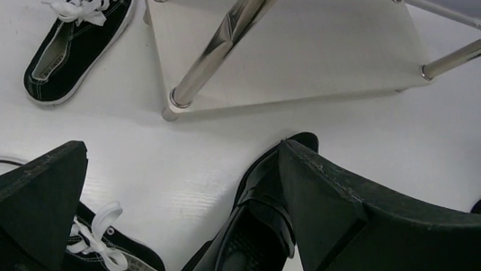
1. Which side border of the image, left or right, has more space between it and the black canvas sneaker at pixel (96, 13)?
1. left
2. right
2
2. Which edge of the image, left or right, is the gripper closer to than the black canvas sneaker is?
1. right
2. left
1
